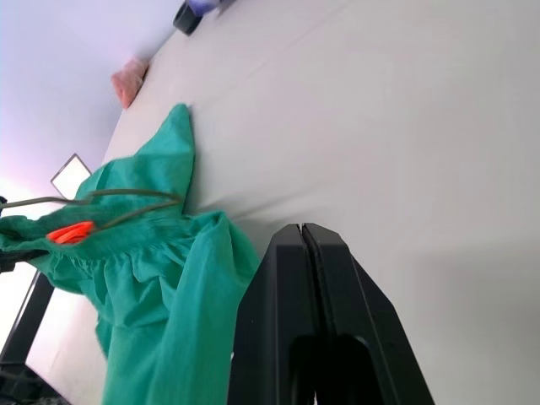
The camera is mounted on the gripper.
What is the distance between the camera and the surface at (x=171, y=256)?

262 mm

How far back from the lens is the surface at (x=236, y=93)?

359 mm

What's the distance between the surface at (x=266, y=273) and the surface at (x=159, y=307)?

205 mm

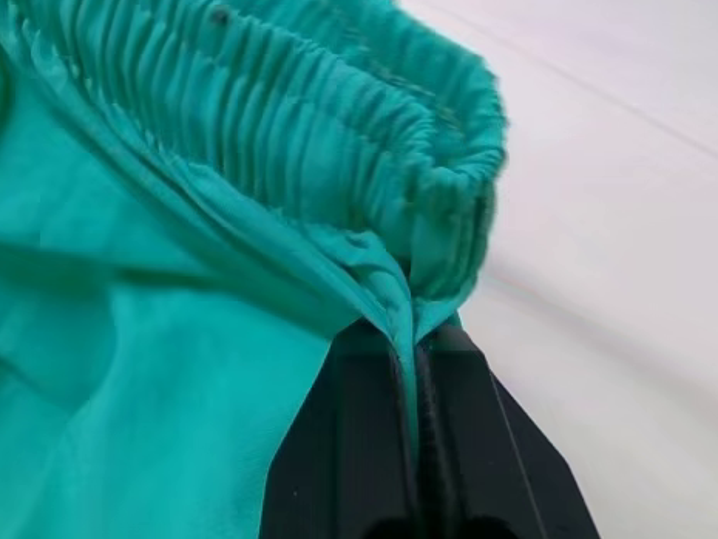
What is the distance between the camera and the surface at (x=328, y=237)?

92 mm

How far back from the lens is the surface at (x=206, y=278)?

115 mm

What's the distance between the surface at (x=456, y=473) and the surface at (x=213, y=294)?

66 mm

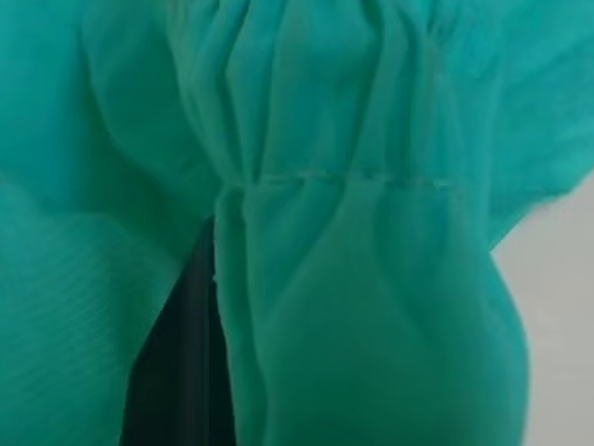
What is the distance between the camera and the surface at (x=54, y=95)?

144 mm

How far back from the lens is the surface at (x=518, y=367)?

74 mm

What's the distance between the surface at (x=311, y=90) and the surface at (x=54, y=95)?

92 mm

